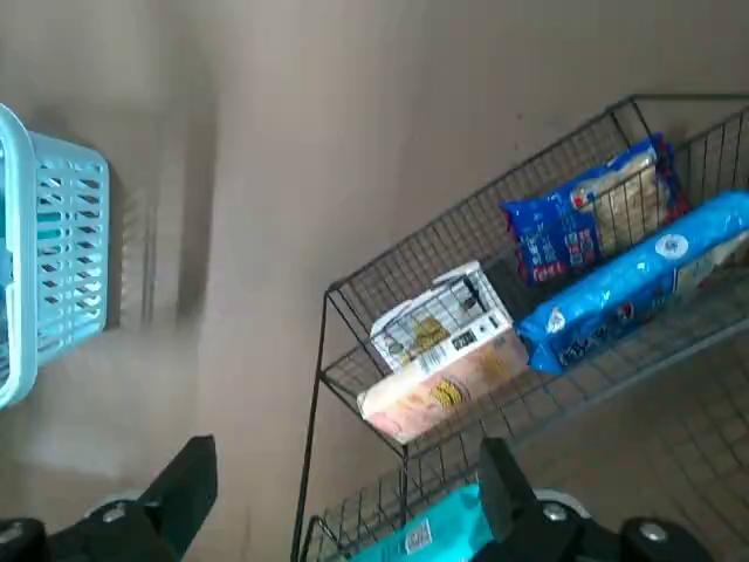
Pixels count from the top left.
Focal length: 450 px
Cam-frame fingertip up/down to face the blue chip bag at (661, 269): up
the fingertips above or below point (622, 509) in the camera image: above
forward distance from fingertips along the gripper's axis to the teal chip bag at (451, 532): 6.4 centimeters
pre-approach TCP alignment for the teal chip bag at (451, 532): right: 4.6 centimeters, then down: 8.0 centimeters
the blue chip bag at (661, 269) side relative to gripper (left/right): right
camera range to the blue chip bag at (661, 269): 35.9 centimeters
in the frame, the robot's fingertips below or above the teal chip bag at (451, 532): above
